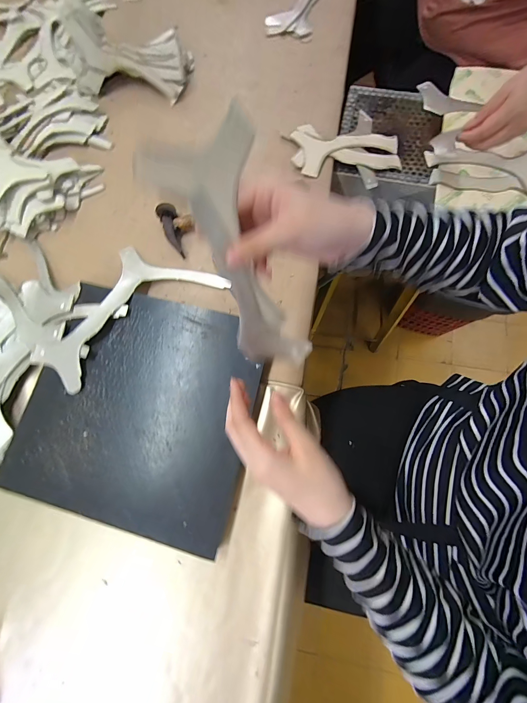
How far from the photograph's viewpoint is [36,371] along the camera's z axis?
0.42 m

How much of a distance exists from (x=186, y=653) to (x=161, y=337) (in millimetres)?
380

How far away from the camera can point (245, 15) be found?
0.60 metres

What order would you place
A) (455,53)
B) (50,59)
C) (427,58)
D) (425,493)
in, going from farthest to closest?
(427,58) > (455,53) > (50,59) > (425,493)

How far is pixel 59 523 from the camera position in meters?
0.36

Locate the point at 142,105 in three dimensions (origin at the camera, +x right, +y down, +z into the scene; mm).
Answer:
(-226, -460, 571)

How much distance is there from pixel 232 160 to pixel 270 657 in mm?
504

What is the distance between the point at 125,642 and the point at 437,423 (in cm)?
48.4

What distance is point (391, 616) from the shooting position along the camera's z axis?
0.24m

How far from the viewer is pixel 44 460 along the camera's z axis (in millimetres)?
379

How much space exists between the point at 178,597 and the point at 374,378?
951 mm

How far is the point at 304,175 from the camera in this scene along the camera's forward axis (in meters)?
0.51

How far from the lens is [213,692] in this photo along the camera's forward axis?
322 millimetres

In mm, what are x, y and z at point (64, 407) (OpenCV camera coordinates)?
(-265, 76, 397)

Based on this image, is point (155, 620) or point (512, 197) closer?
point (155, 620)

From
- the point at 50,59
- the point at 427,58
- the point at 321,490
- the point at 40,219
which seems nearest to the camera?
the point at 321,490

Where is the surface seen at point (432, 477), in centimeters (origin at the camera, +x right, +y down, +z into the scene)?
(22.8, 17.0, 40.4)

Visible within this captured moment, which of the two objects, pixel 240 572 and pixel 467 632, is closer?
pixel 467 632

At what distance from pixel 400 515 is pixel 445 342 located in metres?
0.94

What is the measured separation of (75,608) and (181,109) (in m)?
0.79

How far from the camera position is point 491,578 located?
0.25 m

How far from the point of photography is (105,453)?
38.1 cm

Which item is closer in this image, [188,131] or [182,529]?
[182,529]
